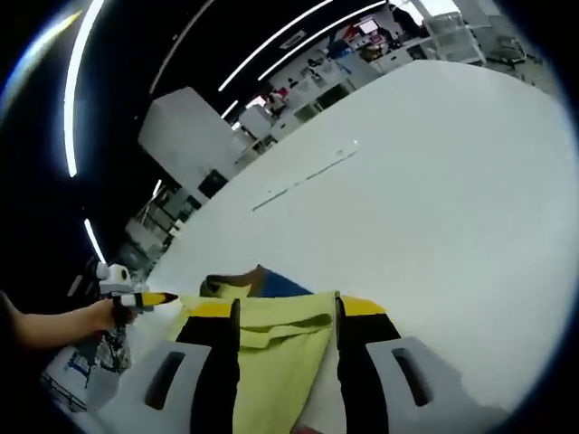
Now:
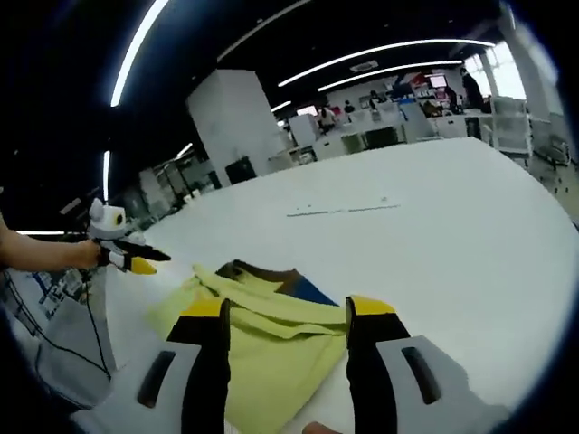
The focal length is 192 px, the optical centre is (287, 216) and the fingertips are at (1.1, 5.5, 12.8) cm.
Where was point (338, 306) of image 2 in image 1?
[313, 295]
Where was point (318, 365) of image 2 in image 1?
[299, 369]
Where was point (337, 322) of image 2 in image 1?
[313, 315]
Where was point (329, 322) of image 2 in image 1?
[304, 318]
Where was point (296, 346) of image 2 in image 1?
[272, 354]
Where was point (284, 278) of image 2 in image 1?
[251, 279]
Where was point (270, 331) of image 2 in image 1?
[245, 343]
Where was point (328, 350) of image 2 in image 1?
[308, 350]
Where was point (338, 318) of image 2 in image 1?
[313, 310]
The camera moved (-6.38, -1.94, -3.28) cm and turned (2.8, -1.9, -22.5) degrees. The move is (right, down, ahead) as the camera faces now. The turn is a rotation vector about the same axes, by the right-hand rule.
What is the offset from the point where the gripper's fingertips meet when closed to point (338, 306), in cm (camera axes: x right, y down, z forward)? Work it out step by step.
Match in image 1: (313, 295)
Lens distortion: too large to triangulate
Estimated depth ≈ 19.3 cm
Right of the camera ≈ 5.8 cm
Down from the camera ≈ 10.2 cm
Offset = (right, down, depth) - fingertips = (5.8, 10.2, 19.3) - (1.1, 5.5, 12.8) = (4.7, 4.7, 6.5) cm
Between the fingers? no
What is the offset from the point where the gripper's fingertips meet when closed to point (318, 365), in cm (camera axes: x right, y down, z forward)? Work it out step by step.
Match in image 1: (299, 369)
Lens distortion: too large to triangulate
Estimated depth ≈ 13.8 cm
Right of the camera ≈ 3.0 cm
Down from the camera ≈ 14.1 cm
Offset = (right, down, depth) - fingertips = (3.0, 14.1, 13.8) - (1.1, 5.5, 12.8) = (1.9, 8.6, 1.0) cm
Between the fingers? no
